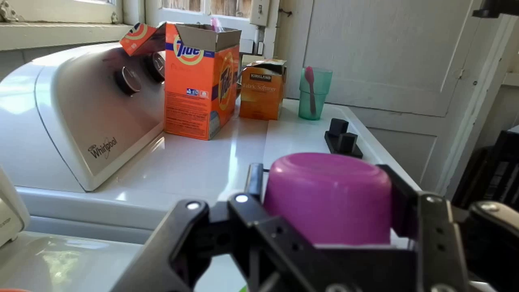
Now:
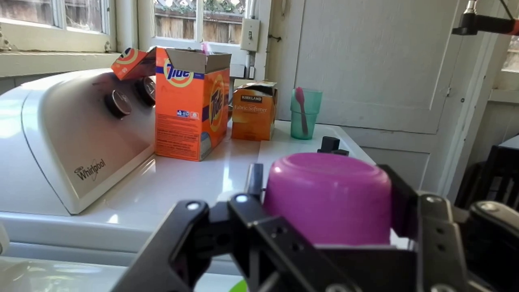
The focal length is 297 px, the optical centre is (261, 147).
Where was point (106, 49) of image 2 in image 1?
[112, 20]
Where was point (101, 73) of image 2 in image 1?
[110, 48]
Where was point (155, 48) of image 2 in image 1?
[164, 24]
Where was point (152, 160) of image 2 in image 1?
[162, 138]
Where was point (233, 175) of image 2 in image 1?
[240, 155]
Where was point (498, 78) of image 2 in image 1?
[513, 61]
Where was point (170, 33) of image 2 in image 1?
[176, 3]
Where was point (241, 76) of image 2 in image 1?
[250, 52]
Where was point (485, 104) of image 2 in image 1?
[498, 88]
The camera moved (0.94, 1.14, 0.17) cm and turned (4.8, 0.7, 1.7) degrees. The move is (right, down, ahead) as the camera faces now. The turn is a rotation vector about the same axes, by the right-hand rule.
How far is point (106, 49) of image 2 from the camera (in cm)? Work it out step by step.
Match in image 1: (112, 20)
Lens distortion: small
Without the rotation = (112, 20) rotated by (-4.8, -0.7, -1.7) degrees = (109, 52)
Parallax in x = 109 − 106 = 3 px, too small to triangulate
Depth by eye ≈ 105.2 cm
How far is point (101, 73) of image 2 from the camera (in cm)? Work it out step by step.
Match in image 1: (110, 48)
Lens distortion: small
Without the rotation = (110, 48) rotated by (-4.8, -0.7, -1.7) degrees = (107, 79)
Parallax in x = 107 − 101 = 6 px, too small to triangulate
Depth by eye ≈ 56.0 cm
